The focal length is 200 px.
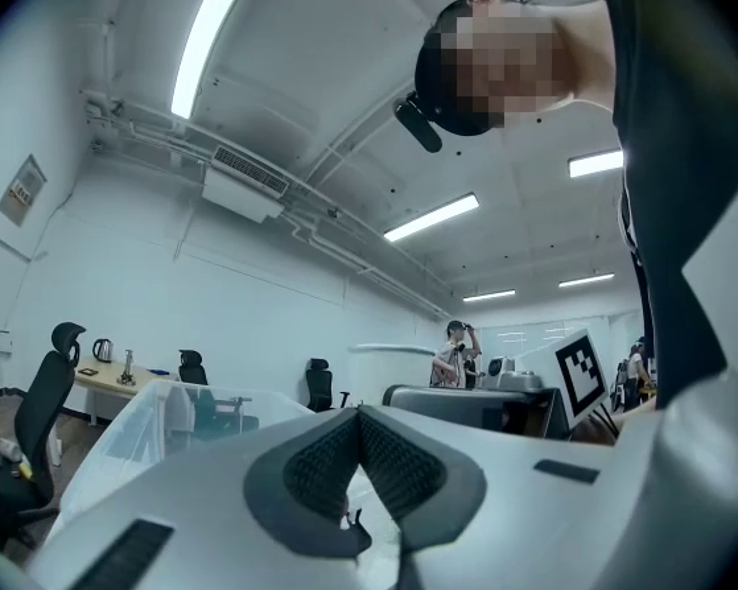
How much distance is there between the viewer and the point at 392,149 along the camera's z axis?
226.7cm

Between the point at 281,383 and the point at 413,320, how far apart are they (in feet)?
11.732

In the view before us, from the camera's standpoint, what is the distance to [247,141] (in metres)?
1.923

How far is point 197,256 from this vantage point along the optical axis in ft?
6.829

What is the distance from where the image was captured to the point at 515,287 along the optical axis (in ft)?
16.200

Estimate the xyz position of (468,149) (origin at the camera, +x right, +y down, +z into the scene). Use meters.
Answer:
(1.270, -1.866, 2.118)

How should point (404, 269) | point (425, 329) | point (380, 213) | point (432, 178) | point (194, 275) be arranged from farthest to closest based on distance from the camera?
point (425, 329) > point (404, 269) > point (380, 213) > point (432, 178) > point (194, 275)

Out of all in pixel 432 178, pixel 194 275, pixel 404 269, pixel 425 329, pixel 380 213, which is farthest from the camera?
pixel 425 329

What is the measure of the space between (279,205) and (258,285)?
1.158 metres

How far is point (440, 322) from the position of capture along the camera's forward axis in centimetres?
611.6

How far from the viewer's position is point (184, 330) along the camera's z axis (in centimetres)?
183.2

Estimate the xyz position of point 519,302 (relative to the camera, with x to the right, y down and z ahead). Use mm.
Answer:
(4079, 164, 4707)

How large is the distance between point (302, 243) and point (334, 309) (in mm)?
1279

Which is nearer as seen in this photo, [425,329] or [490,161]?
[490,161]

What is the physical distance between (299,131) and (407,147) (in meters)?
1.325

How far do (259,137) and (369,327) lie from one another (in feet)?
11.735

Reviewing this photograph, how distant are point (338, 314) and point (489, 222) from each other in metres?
3.275

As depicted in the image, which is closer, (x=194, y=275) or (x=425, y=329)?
(x=194, y=275)

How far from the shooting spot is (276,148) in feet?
6.852

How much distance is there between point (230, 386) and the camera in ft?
6.806

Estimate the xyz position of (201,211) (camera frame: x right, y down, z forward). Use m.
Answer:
(-2.306, -1.202, 2.158)

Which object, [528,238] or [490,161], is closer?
[490,161]

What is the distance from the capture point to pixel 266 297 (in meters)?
2.677
